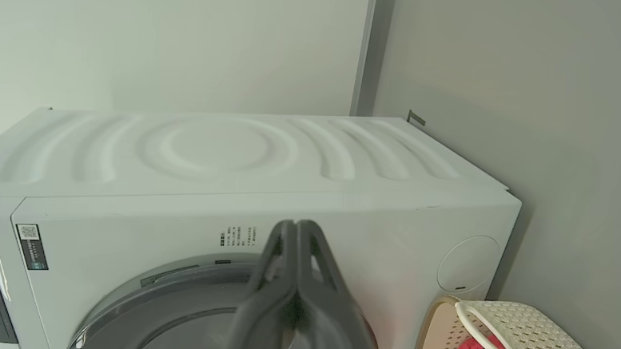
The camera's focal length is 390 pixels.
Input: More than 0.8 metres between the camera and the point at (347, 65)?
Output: yes
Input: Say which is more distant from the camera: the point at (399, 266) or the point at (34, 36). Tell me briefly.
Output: The point at (34, 36), I'd say.
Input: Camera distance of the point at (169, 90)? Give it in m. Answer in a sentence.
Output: That's 1.011 metres.
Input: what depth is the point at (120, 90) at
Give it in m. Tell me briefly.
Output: Roughly 0.967 metres from the viewpoint.
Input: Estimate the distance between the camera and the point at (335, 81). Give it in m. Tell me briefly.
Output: 1.096 metres, roughly.
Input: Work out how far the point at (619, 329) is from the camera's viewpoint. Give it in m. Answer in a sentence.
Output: It's roughly 0.415 metres from the lens.
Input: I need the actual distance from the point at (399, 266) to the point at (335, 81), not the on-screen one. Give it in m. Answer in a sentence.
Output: That's roughly 0.677 metres.
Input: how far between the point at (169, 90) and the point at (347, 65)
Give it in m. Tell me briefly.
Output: Close to 0.466 metres.
